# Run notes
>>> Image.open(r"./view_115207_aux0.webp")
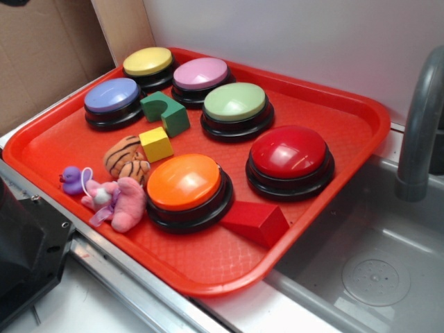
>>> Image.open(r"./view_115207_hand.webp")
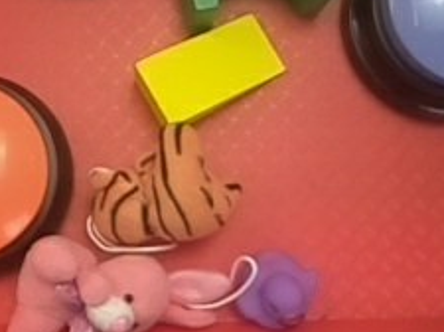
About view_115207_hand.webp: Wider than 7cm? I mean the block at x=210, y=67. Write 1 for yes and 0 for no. 0
